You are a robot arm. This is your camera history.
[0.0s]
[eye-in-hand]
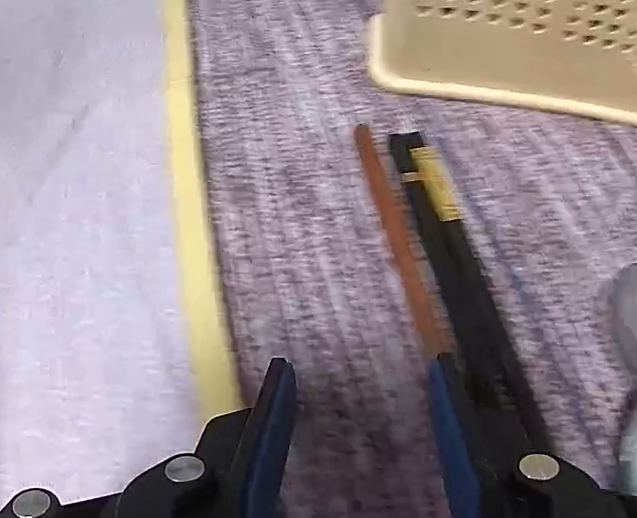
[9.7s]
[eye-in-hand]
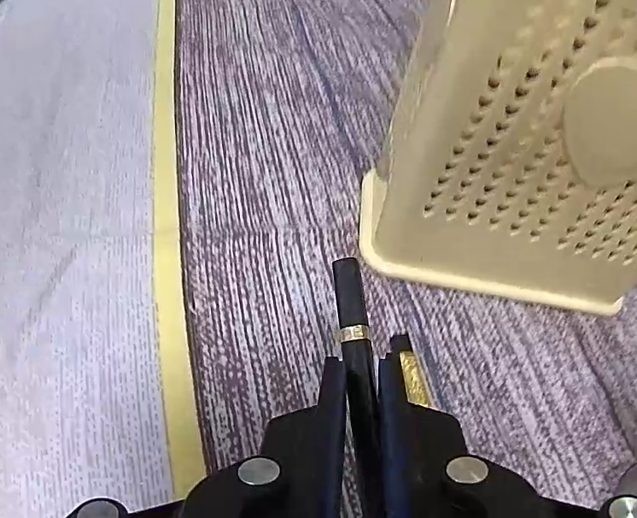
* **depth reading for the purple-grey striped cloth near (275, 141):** 9.7 inches
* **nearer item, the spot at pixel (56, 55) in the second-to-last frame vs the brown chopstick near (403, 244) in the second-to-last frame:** The brown chopstick near (403, 244) in the second-to-last frame
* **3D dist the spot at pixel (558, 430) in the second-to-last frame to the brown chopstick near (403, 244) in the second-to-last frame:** 2.7 inches
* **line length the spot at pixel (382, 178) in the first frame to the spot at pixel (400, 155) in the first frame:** 0.5 inches
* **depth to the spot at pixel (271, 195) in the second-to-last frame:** 6.5 inches
